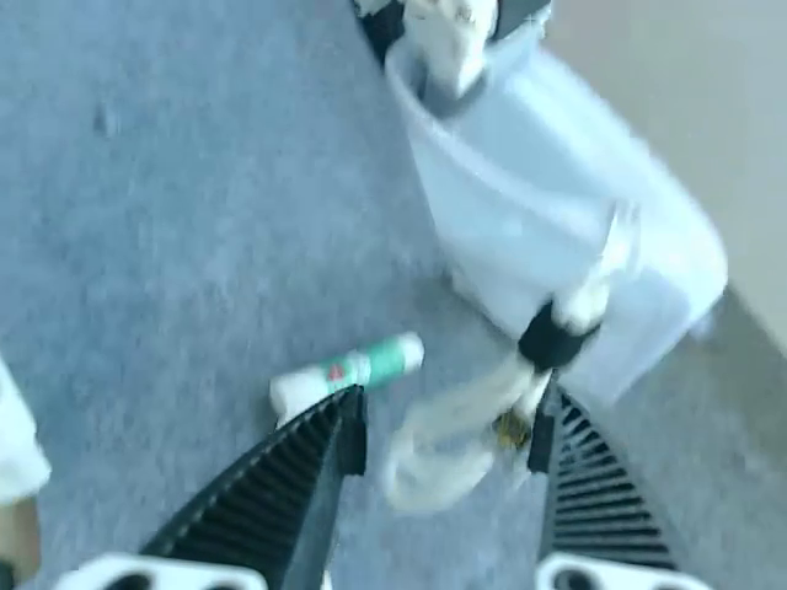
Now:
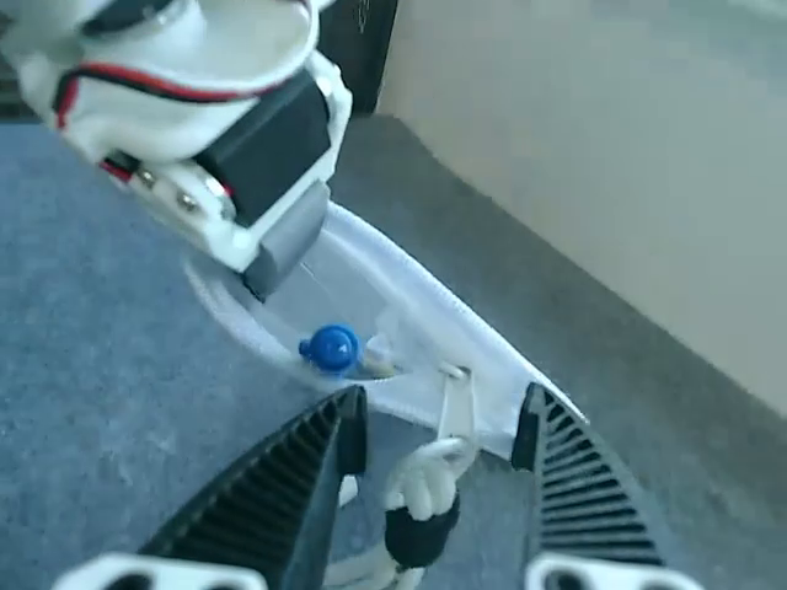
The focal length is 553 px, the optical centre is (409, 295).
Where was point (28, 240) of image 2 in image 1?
[155, 59]
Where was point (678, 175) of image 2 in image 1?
out of view
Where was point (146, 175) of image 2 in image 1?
moved
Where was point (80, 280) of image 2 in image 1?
[199, 111]
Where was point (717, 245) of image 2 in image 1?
out of view
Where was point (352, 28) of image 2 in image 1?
out of view
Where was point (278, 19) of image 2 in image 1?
out of view
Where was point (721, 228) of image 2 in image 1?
out of view
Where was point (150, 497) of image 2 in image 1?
[246, 326]
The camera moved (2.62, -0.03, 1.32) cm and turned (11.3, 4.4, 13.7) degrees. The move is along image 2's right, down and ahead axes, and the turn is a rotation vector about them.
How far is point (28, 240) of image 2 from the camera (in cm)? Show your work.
Same point in image 1: (155, 59)
Lens distortion: small
Without the rotation = (155, 59) rotated by (-11.3, -4.4, -13.7) degrees = (81, 241)
Parallax in x = 81 − 28 = 53 px
Pixels from centre = 81 − 409 = -328 px
Depth = (focal length × move right − pixels from centre × move ahead) ÷ parallax = (553 × 2.62 − (-328) × 1.32) ÷ 53 = (1448.86 − (-432.96)) ÷ 53 = 1881.82 ÷ 53 = 35.5 cm
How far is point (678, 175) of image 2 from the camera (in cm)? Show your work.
Same point in image 1: out of view, so can't triangulate
Depth ≈ 46.8 cm
